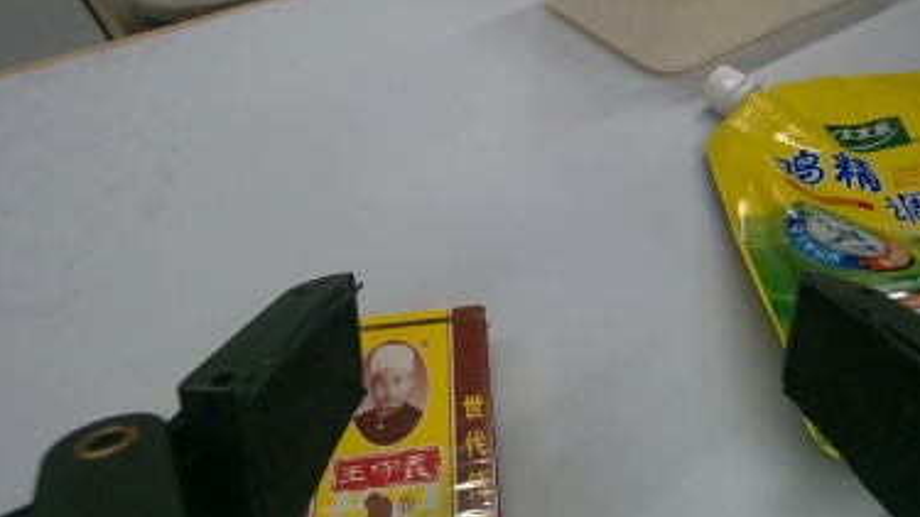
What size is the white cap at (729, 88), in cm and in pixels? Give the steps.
True size ~ 2.0 cm
Endpoints: (713, 71), (742, 101)
Size in pixels = sqrt((742 - 713)**2 + (101 - 71)**2) = 42 px
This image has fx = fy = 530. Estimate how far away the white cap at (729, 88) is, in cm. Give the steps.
Distance from the camera = focal length * true size / size in pixels = 530 * 2.0 / 42 = 25.2 cm
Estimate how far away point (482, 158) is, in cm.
25.4
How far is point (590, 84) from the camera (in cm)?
29.1
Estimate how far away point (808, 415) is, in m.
0.090
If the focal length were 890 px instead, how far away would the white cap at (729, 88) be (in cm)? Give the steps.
Distance from the camera = focal length * true size / size in pixels = 890 * 2.0 / 42 = 42.4 cm
